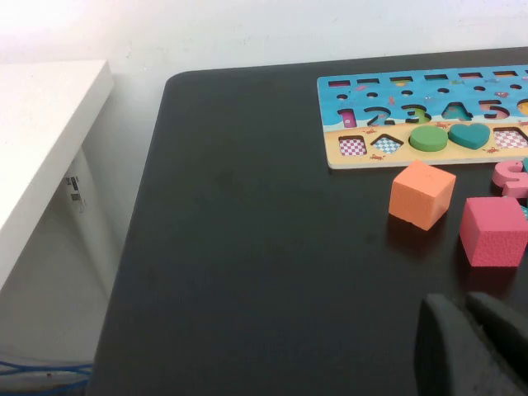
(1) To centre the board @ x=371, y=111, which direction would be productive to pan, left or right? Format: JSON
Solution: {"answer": "right"}
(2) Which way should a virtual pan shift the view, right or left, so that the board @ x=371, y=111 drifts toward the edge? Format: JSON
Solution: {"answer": "left"}
